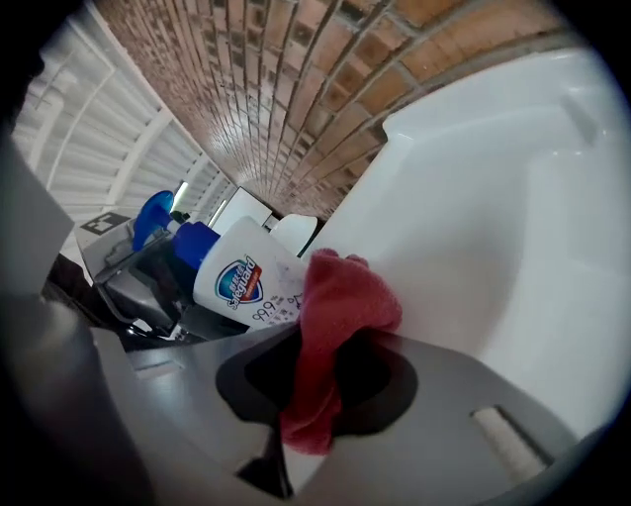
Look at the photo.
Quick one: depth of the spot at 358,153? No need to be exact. 36 centimeters
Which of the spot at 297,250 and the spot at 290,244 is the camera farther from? the spot at 290,244
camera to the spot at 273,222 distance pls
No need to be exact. 343 centimeters
